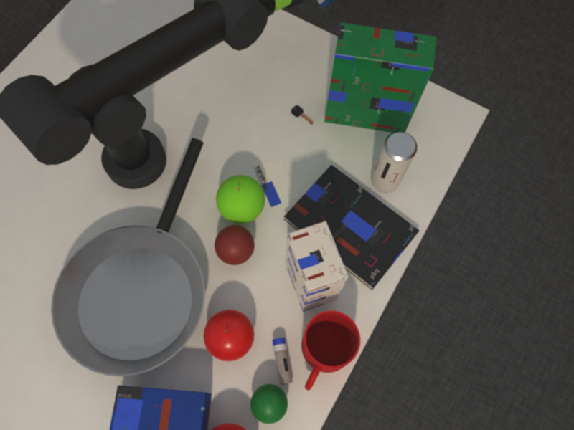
The distance between the lens and the key at column 300, row 113 is 98.6 centimetres.
The ball at column 269, row 403 appears at a camera distance of 74.9 centimetres.
The can at column 393, row 161 lies at roughly 82.0 centimetres from the camera.
In the real scene, the point at column 130, row 21 and the point at column 346, row 253 are separated by 65.4 centimetres, point to point.
The camera sees the book at column 354, row 224 at a depth of 89.5 centimetres.
